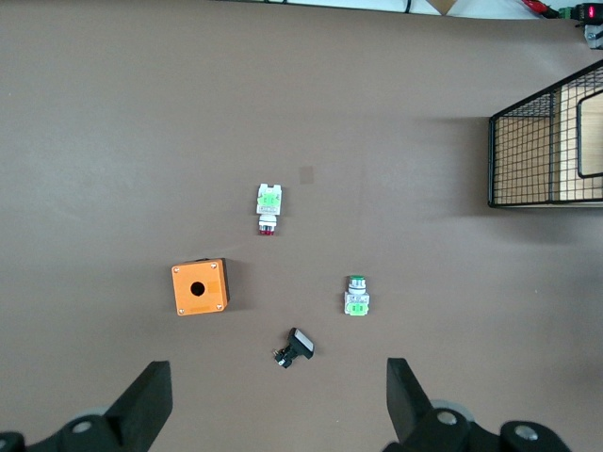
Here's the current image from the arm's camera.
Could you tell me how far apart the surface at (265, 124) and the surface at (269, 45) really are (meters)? Approx. 0.13 m
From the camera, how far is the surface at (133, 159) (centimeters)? Approx. 60 cm
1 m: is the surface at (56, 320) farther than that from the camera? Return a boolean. False
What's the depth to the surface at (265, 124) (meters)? Approx. 0.61 m
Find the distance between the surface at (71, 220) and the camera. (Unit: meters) Approx. 0.60 m
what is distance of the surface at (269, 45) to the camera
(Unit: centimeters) Approx. 61 cm
